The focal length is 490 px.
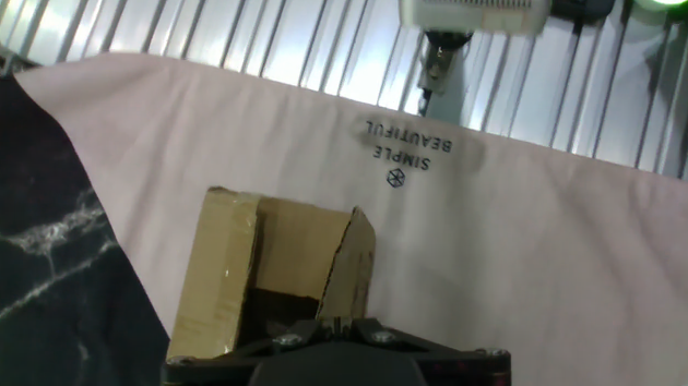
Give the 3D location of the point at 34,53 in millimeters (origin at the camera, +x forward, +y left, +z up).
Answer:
(498, 311, 140)

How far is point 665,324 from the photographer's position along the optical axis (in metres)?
0.435

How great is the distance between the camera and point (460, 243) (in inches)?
17.78

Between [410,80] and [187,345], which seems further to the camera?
[410,80]

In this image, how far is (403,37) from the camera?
48.3 centimetres

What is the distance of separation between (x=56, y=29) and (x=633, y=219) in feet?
1.923

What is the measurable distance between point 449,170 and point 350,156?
9.4 cm

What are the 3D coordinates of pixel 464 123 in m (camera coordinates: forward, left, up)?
(0.470, -0.115, 0.066)

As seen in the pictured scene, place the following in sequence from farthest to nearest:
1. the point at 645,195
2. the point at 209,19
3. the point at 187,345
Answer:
the point at 209,19, the point at 645,195, the point at 187,345

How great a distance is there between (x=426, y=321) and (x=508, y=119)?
20.4cm

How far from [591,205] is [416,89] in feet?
0.630

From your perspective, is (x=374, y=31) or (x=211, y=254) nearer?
(x=211, y=254)

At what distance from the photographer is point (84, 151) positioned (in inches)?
18.87

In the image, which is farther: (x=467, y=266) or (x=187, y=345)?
(x=467, y=266)

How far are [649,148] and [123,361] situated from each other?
521 millimetres

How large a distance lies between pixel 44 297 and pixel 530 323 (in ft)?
1.464

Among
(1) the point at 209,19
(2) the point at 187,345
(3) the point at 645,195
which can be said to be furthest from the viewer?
(1) the point at 209,19

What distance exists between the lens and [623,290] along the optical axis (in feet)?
1.444

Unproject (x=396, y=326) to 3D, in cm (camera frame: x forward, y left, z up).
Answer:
(44.6, -4.8, -12.1)

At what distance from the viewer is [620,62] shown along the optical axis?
469mm

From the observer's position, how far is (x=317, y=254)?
1.009 feet

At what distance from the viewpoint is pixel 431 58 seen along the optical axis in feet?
1.505

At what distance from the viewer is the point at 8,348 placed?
1.505 ft
